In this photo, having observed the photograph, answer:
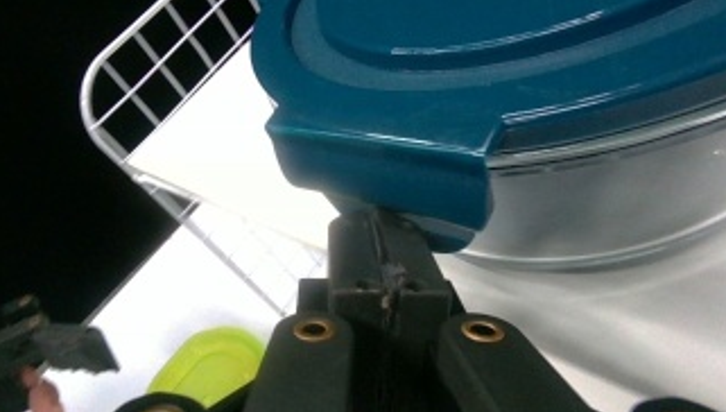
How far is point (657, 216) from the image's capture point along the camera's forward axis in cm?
10.9

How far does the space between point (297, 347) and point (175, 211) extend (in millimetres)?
263

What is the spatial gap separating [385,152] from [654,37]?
4.4cm

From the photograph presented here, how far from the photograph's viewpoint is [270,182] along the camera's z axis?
0.21 metres

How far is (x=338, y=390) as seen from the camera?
57 millimetres

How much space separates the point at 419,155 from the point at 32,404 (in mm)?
254

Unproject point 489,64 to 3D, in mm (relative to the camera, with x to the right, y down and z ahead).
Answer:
(22, -25, 91)

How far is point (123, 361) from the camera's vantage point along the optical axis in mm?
452

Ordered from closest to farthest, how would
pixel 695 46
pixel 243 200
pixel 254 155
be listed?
pixel 695 46 → pixel 243 200 → pixel 254 155

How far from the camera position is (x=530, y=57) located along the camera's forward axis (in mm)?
87

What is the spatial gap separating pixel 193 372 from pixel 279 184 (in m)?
0.20

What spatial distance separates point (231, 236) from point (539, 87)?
1.530ft

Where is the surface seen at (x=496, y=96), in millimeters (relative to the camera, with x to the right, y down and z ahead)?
(22, -18, 85)

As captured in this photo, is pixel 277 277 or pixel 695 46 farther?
pixel 277 277

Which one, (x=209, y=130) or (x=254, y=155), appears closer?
(x=254, y=155)

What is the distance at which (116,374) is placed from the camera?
44.4cm

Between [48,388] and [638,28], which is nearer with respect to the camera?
[638,28]

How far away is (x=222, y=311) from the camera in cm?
44.8

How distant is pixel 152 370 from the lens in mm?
432

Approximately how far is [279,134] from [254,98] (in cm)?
17.1

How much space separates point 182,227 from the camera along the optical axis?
560 mm

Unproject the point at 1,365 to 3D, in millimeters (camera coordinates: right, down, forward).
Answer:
(-174, 76, 217)

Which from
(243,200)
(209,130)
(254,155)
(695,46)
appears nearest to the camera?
(695,46)
